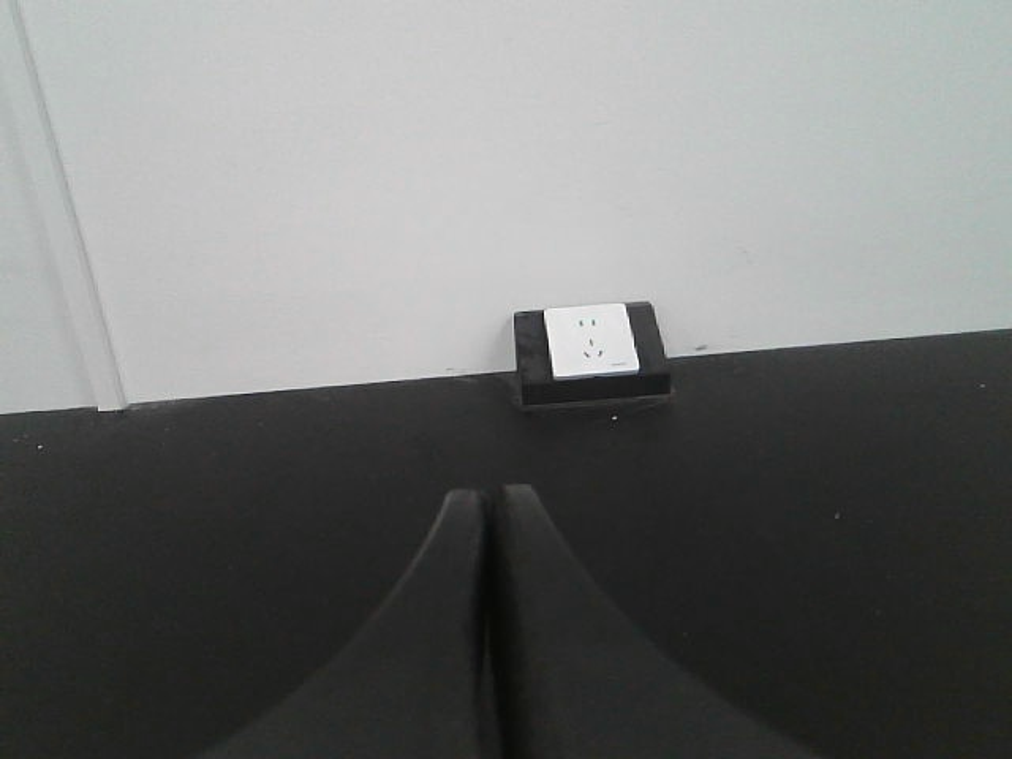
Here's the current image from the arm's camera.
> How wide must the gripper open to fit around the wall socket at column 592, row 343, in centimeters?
8.5 centimeters
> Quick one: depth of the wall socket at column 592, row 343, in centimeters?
77.8 centimeters
